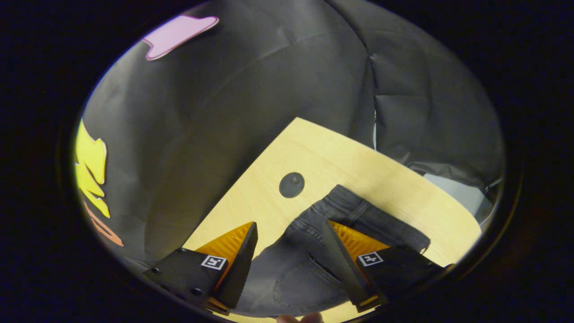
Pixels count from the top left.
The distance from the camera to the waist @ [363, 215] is 20.0 centimeters.
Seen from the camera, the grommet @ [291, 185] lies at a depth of 31.5 centimeters.
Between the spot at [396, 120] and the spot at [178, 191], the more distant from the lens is the spot at [396, 120].
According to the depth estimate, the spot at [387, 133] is 64.5 centimeters from the camera.
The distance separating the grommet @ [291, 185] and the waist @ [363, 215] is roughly 16.7 centimeters.
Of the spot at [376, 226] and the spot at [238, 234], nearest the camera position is the spot at [238, 234].
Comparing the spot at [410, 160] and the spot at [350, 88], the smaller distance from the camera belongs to the spot at [350, 88].
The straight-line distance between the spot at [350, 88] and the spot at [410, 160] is 65.8 centimeters.
